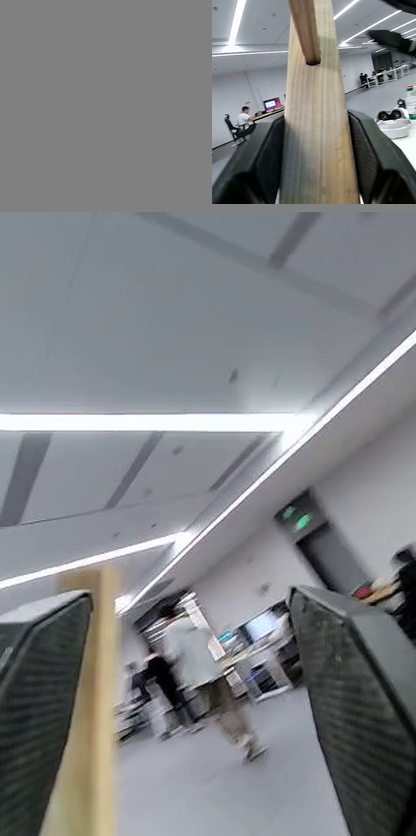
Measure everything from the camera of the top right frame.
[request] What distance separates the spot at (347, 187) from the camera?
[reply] 0.063 m
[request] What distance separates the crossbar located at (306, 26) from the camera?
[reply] 0.070 m
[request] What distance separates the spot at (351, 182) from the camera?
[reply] 0.064 m
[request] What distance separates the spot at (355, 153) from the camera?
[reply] 0.072 m
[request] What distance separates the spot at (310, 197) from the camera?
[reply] 0.062 m
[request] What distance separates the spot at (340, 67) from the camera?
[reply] 0.096 m
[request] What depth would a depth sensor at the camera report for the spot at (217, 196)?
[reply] 0.040 m
